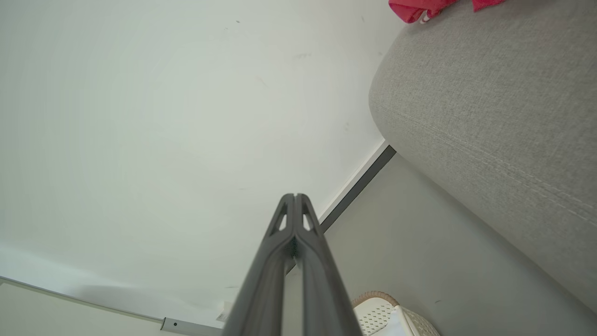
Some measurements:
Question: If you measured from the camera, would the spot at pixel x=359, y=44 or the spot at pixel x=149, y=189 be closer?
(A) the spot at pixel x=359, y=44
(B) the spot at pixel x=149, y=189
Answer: (A)

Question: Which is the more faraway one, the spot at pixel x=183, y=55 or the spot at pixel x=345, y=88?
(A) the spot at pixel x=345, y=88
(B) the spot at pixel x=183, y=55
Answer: (A)

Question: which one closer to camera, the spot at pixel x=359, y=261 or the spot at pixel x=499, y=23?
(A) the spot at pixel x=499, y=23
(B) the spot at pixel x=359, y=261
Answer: (A)

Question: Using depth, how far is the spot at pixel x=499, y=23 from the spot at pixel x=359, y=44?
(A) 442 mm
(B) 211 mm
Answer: (A)

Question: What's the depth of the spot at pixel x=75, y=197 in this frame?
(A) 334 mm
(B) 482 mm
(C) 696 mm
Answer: (C)

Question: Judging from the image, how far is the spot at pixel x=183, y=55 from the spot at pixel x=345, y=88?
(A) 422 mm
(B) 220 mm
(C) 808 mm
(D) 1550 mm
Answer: (A)

